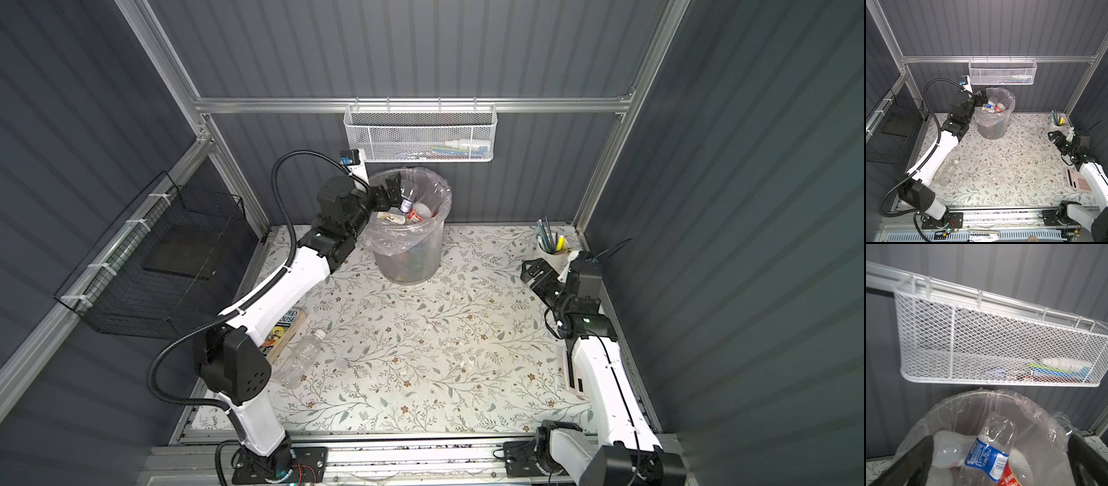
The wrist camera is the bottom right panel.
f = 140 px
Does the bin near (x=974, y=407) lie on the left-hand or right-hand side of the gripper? Left, that's it.
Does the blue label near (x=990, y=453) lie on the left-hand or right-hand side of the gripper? Left, that's it.
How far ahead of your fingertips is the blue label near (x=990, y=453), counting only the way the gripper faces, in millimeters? Something like 65 mm.
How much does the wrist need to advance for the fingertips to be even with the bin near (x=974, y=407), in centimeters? I'd say 17.1 cm.
